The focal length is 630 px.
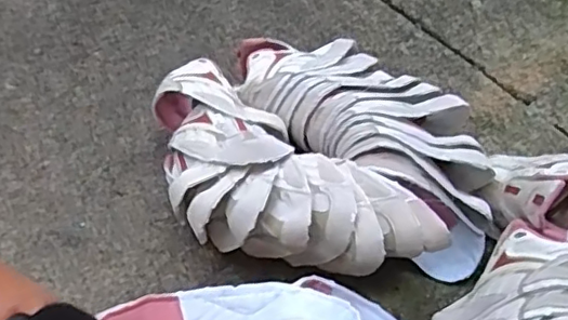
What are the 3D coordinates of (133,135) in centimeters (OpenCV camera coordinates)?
(-25.7, -4.2, 110.5)

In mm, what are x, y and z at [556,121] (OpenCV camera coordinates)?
(489, -69, 1103)

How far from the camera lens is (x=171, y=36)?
127.2cm

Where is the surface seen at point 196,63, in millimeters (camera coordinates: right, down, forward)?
(-138, -153, 1013)

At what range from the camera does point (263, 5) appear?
132.1 centimetres

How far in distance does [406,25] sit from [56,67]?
0.683m

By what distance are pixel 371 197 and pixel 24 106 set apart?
2.213 feet

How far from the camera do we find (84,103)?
115.9 cm

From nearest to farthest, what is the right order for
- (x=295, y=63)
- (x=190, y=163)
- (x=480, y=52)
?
(x=190, y=163) → (x=295, y=63) → (x=480, y=52)

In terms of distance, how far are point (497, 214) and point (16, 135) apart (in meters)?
0.802

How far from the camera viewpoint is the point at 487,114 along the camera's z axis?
1.111 meters

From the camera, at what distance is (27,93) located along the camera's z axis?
1173 millimetres

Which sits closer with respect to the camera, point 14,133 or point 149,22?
point 14,133

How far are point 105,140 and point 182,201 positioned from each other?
33.2 centimetres

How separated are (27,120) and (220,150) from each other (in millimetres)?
443

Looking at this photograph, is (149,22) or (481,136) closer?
(481,136)

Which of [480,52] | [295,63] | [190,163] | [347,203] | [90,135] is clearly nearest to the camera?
[347,203]

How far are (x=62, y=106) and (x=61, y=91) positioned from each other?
3.7 cm

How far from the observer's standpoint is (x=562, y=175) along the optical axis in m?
0.790

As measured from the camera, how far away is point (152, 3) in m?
1.329

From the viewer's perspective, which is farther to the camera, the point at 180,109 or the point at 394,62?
the point at 394,62

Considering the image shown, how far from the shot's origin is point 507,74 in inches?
46.66

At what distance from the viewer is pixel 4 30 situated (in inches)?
50.43
